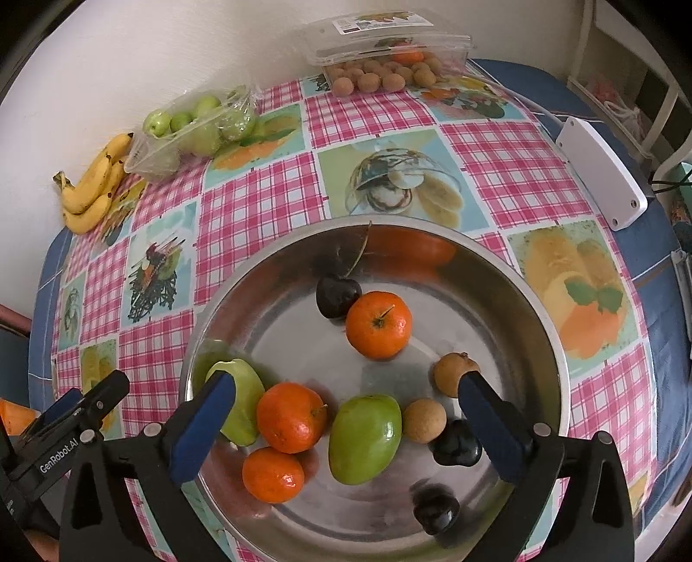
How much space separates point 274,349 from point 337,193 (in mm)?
127

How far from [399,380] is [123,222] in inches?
15.10

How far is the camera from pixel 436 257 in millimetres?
148

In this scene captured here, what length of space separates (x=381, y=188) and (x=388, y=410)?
15.8 cm

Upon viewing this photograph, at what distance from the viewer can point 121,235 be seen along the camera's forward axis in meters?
0.251

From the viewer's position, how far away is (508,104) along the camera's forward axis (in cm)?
20.1

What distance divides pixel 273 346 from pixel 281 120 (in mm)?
253

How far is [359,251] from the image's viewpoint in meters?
0.160

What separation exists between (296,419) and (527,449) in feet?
0.340

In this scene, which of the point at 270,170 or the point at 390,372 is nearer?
the point at 390,372

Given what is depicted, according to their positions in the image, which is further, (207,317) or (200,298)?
(200,298)

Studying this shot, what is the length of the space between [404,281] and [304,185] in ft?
0.389

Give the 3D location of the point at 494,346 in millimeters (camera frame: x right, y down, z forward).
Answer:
(91, 30, 141)

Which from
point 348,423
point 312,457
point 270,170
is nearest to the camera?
point 348,423

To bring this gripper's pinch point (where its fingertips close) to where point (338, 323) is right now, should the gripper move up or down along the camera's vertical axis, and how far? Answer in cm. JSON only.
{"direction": "up", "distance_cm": 2.0}

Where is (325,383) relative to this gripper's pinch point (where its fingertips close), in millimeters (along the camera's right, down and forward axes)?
(-13, 17, 29)

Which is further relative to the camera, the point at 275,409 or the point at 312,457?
the point at 312,457

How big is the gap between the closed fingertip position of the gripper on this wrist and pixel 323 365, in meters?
0.036

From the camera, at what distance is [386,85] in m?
0.229

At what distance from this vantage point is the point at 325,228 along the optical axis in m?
0.153

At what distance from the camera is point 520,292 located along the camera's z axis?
121mm

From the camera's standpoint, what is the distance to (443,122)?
0.204 m

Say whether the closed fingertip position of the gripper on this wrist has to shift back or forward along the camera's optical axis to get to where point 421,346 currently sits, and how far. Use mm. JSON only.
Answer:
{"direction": "forward", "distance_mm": 25}

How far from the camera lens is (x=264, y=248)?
0.156 m

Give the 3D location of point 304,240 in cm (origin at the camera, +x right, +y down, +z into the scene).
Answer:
(-2.4, -3.3, 15.4)

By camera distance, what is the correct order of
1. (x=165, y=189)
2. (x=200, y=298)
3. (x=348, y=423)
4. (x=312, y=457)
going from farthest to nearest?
(x=165, y=189) > (x=200, y=298) > (x=312, y=457) > (x=348, y=423)

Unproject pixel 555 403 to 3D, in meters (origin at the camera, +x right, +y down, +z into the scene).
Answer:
(0.114, 0.058, 0.101)
